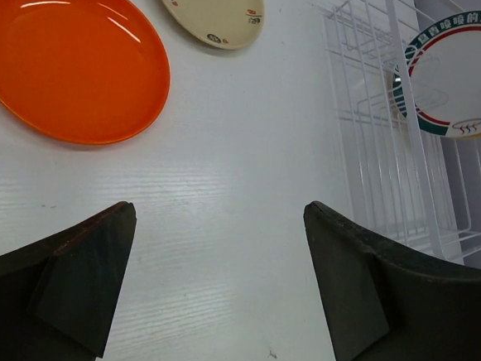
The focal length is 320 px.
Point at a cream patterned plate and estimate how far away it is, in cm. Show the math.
Position in the image: (449, 57)
Endpoints: (449, 16), (449, 137)
Apparent span = 137 − 16 = 121 px
True span ≈ 19.6 cm
Depth = focal length × true span / apparent span = 320 × 19.6 / 121 = 51.8 cm
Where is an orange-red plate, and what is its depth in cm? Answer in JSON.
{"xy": [67, 53], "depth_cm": 26.8}
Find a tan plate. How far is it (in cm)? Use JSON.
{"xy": [216, 3], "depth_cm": 37.7}
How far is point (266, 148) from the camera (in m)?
0.386
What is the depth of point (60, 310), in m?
0.088
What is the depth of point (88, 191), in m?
0.262
